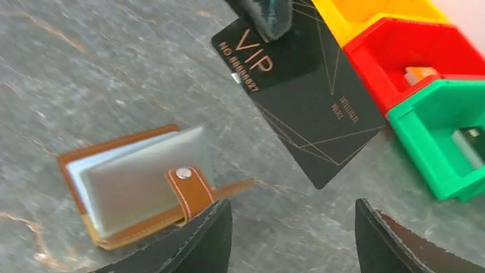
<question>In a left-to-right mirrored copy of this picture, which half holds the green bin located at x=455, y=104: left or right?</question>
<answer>left</answer>
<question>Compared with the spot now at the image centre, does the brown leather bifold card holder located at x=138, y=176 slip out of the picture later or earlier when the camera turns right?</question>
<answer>earlier</answer>
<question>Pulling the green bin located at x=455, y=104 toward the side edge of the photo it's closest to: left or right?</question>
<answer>right</answer>
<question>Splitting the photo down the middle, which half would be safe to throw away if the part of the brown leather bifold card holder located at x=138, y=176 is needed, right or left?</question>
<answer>right</answer>
